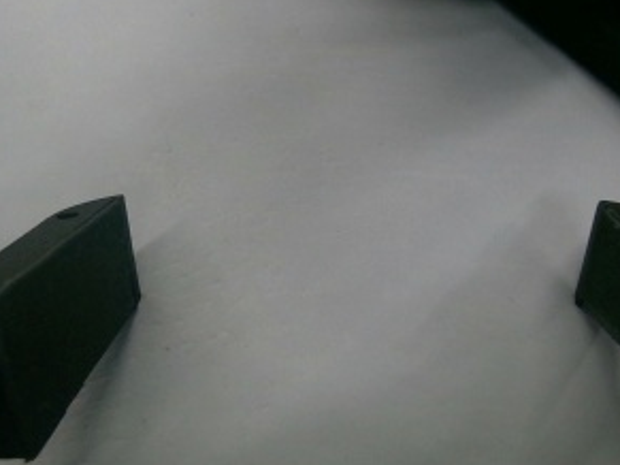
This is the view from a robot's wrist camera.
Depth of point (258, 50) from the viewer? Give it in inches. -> 4.9 in or so.
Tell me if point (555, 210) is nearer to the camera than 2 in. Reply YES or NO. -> NO
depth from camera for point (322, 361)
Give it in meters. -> Around 0.092 m.
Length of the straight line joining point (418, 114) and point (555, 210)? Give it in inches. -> Looks like 1.6 in.
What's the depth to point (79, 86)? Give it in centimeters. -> Looks like 11.9 cm.
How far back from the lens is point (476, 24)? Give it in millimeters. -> Roughly 128 mm from the viewpoint.
